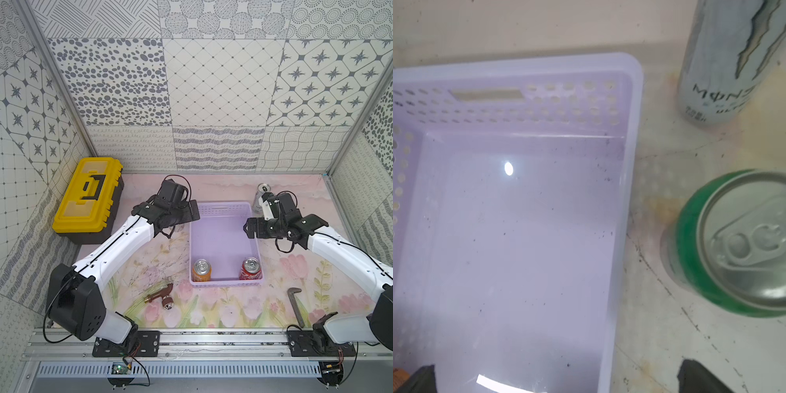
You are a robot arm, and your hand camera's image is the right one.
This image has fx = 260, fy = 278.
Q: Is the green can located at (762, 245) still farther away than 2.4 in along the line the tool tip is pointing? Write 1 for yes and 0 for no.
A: 0
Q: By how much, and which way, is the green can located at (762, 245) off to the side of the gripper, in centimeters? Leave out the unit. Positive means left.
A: -8.6
